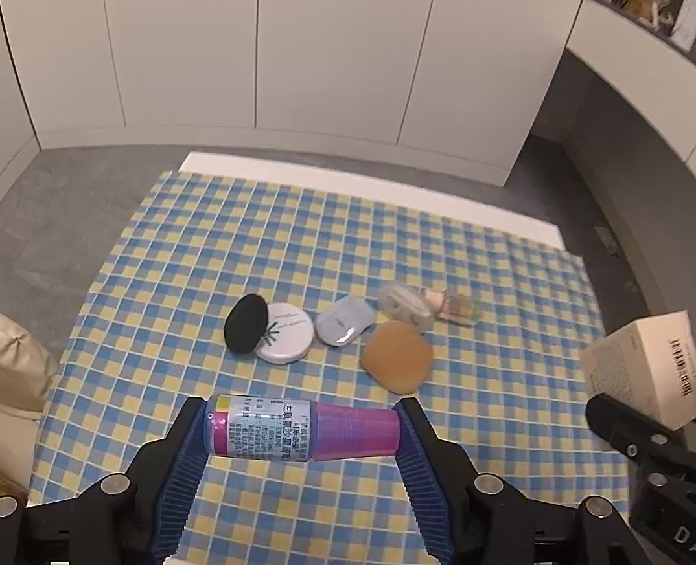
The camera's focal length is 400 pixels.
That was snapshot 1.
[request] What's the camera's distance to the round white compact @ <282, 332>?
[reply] Estimated at 342 mm.
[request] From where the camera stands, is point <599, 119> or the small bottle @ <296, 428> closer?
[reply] That's the small bottle @ <296, 428>.
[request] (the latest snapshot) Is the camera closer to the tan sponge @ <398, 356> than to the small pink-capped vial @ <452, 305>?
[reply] yes
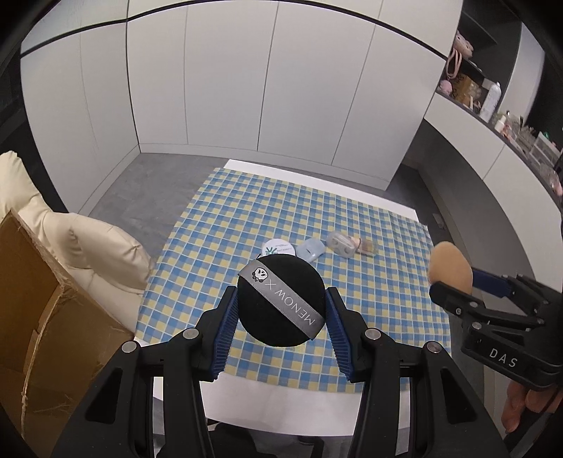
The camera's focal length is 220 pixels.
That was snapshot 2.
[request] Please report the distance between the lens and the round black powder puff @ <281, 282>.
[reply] I'd estimate 108 mm.
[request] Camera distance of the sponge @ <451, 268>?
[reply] Its depth is about 103 mm.
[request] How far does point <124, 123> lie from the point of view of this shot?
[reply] About 1051 mm.
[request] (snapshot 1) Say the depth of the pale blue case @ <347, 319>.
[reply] The camera is 369 mm from the pale blue case @ <347, 319>.
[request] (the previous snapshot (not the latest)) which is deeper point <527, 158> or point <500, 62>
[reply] Point <527, 158> is deeper.
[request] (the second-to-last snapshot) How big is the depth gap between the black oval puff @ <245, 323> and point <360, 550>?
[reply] Around 70 mm deeper.
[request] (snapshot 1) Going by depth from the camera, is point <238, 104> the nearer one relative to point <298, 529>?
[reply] no
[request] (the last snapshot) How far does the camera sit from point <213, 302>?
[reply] Estimated at 311 mm.
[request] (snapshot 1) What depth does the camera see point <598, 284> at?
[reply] Close to 1263 mm.
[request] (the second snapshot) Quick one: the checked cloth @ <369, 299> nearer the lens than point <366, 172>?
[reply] yes
